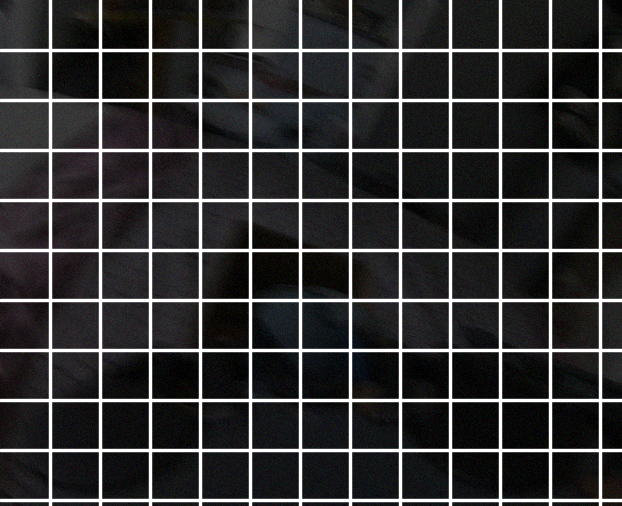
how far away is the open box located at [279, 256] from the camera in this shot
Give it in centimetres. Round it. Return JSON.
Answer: {"estimate_cm": 31}
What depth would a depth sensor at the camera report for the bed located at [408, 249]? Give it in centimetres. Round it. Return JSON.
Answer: {"estimate_cm": 53}
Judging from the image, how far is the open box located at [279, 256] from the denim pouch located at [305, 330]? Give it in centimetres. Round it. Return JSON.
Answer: {"estimate_cm": 18}
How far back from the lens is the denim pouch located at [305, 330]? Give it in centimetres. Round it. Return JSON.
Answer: {"estimate_cm": 14}
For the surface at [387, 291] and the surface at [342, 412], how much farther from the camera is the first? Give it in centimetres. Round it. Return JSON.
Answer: {"estimate_cm": 38}
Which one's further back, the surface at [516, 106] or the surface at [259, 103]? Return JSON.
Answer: {"estimate": "surface at [259, 103]"}
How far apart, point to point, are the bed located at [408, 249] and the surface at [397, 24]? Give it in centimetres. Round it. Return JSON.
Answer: {"estimate_cm": 253}
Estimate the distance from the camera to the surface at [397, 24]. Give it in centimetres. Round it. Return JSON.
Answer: {"estimate_cm": 184}
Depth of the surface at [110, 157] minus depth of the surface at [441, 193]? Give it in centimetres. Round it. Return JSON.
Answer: {"estimate_cm": -111}
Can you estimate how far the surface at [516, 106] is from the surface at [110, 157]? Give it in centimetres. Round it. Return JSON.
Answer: {"estimate_cm": 167}
